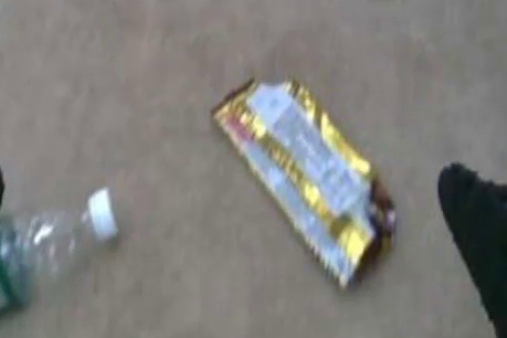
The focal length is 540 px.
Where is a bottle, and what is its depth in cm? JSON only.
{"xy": [40, 250], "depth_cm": 44.9}
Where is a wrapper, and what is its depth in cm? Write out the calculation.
Pixel: (309, 179)
Opposite edges: (246, 84), (376, 252)
Size in pixels = √((376 - 246)² + (252 - 84)²) = 212 px
Actual size ≈ 17.8 cm
Distance = focal length · actual size / size in pixels = 540 · 17.8 / 212 = 45.3 cm
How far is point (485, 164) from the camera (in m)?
0.413
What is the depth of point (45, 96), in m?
0.607
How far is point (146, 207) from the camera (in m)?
0.486
